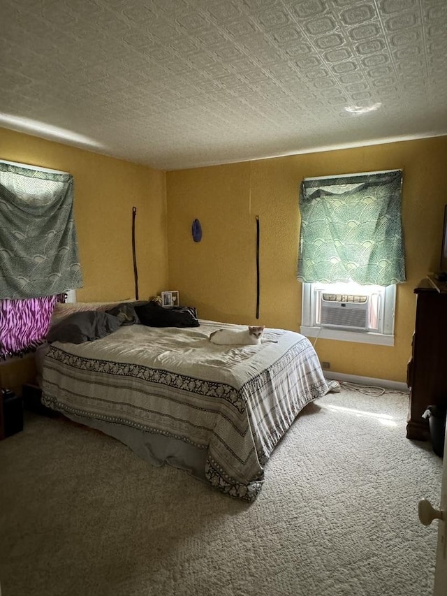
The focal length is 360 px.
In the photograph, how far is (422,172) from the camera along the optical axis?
3301mm

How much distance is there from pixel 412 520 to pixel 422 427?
35.6 inches

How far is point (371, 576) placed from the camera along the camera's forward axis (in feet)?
5.13

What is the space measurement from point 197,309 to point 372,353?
6.99 ft

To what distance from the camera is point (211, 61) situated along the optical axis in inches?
75.5

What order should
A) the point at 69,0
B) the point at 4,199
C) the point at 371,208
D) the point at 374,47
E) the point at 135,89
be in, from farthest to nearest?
1. the point at 371,208
2. the point at 4,199
3. the point at 135,89
4. the point at 374,47
5. the point at 69,0

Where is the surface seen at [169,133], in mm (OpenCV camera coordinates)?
(-467, -1415, 3139)

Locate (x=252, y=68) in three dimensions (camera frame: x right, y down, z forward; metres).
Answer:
(0.16, -1.26, 1.99)

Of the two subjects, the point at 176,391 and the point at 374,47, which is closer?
the point at 374,47

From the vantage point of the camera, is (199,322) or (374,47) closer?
(374,47)

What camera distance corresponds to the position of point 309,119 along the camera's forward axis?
2799 millimetres

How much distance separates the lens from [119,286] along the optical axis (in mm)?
4152

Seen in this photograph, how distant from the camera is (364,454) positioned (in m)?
2.48

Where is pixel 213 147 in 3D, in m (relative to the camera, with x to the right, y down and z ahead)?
(-0.10, -1.49, 3.60)

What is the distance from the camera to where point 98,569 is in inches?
62.9

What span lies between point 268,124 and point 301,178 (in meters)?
1.05

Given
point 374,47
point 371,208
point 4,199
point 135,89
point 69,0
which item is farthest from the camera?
point 371,208

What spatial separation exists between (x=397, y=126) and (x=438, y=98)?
0.57 m

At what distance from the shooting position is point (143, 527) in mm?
1841

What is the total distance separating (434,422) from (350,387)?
1.25 metres

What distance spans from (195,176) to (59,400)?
2942mm

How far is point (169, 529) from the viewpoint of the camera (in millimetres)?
1830
